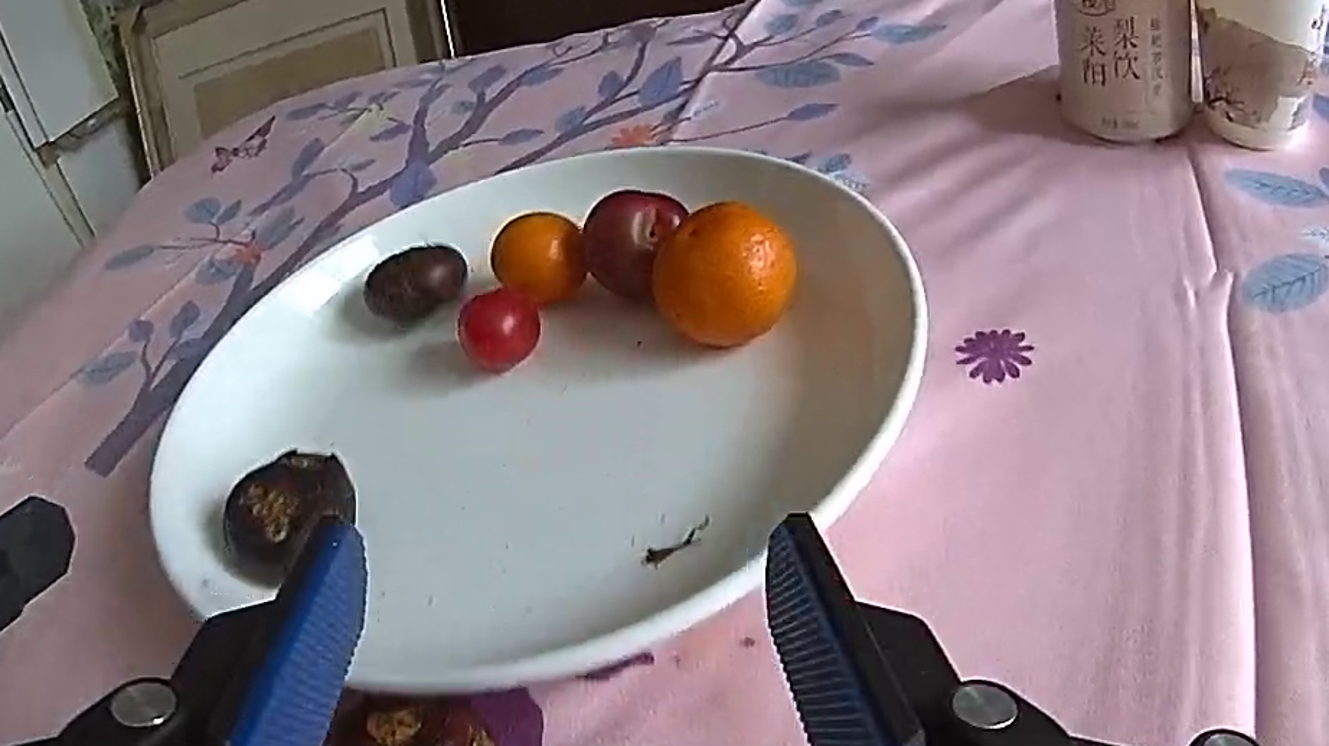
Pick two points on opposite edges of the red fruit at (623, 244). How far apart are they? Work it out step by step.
Actual span ~ 3.6 cm
Edges: (605, 286), (648, 192)
Span in pixels = sqrt((648 - 605)**2 + (286 - 192)**2) = 103 px
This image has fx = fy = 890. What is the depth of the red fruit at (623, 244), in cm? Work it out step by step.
Depth = focal length * actual span / span in pixels = 890 * 3.6 / 103 = 31.1 cm
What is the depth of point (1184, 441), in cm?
20.1
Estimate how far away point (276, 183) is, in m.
0.57
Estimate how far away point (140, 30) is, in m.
1.36
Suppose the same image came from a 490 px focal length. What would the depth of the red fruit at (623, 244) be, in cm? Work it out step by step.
Depth = focal length * actual span / span in pixels = 490 * 3.6 / 103 = 17.1 cm
